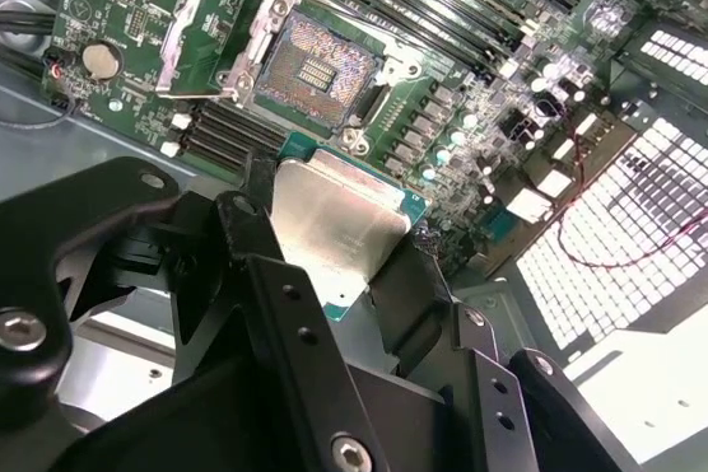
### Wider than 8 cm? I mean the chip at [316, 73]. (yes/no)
no

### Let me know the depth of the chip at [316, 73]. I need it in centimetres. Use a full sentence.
The z-distance from the camera to the chip at [316, 73] is 28.9 cm.

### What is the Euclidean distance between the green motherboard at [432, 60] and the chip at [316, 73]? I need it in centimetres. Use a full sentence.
The segment joining the green motherboard at [432, 60] and the chip at [316, 73] has a length of 6.6 cm.

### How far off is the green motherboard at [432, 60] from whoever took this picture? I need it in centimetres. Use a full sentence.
The distance between the lens and the green motherboard at [432, 60] is 28.4 cm.

